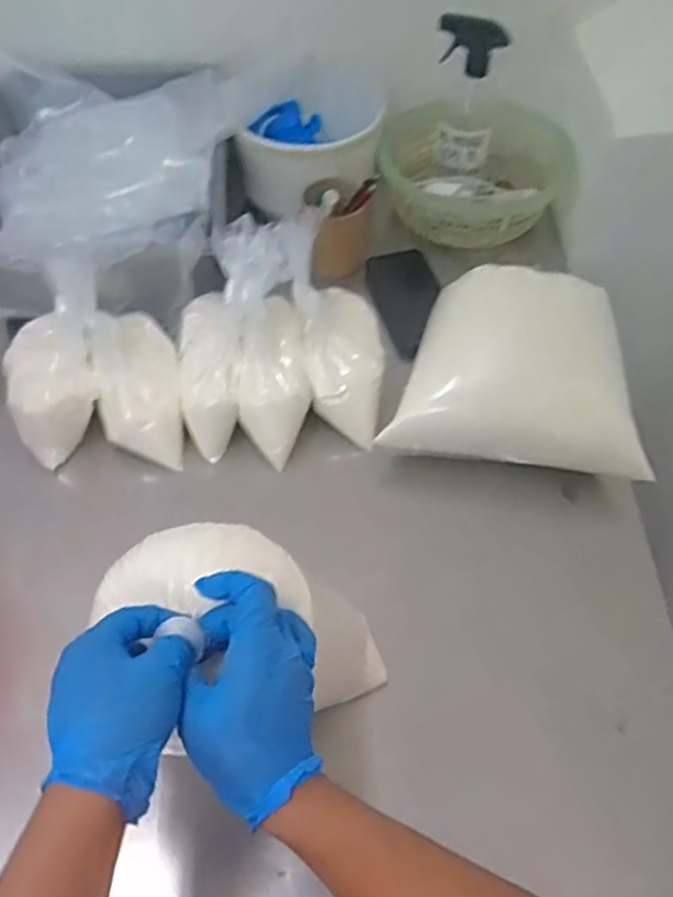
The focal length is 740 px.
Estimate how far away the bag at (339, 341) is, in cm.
77.6
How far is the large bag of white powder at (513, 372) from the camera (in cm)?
76.1
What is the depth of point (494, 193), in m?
0.919
